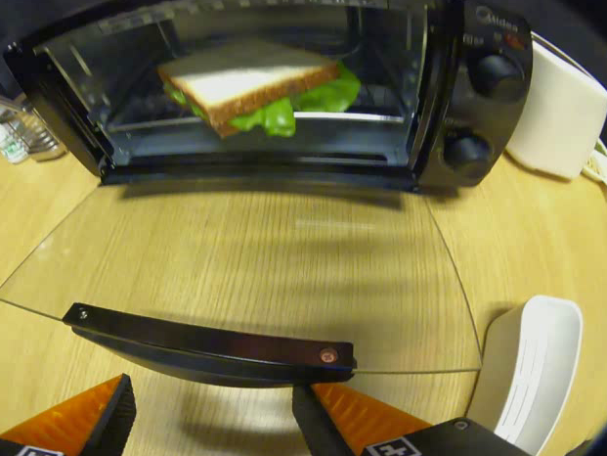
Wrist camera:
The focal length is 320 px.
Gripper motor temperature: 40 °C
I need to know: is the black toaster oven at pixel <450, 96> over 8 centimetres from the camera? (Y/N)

Y

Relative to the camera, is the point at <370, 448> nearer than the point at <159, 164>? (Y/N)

Y

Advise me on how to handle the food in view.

Grip the sandwich gently from its sides so the bread isn't crushed and the filling doesn't slip out.

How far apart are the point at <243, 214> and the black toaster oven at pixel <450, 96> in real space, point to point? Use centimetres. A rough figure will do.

17 centimetres

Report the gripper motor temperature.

The gripper motor temperature is 40 °C.

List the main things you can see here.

Toaster oven, sandwich, white containers, shaker, wooden surface, gripper fingers

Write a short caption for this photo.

Sandwich inside an open toaster oven

